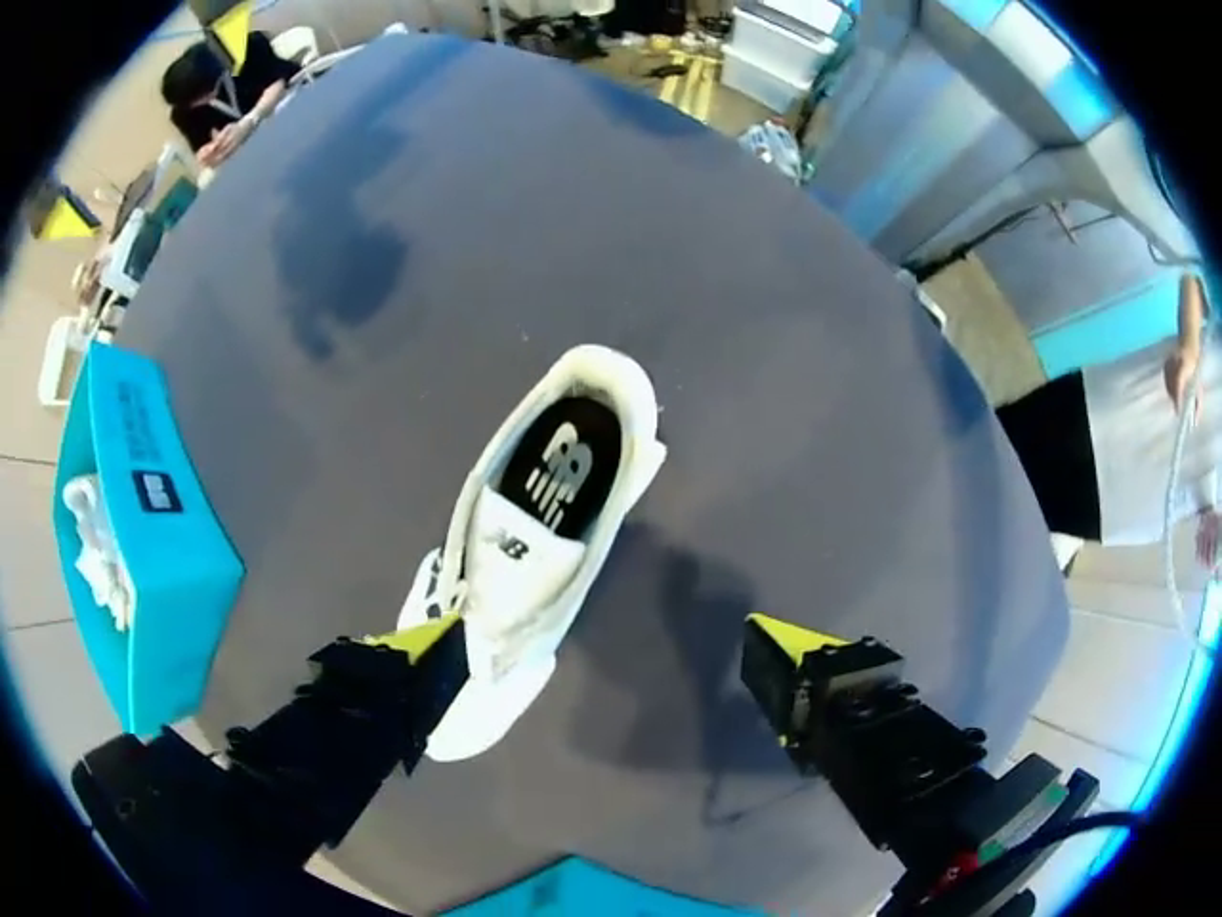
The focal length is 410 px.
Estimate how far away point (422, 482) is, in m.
0.272
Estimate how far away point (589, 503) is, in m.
0.233
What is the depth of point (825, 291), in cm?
29.9
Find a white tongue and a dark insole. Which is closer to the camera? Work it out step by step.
White tongue: at (520, 562), depth ≈ 17.6 cm
Dark insole: at (562, 469), depth ≈ 23.5 cm
Compare the depths: 17.6 < 23.5
Closer: white tongue
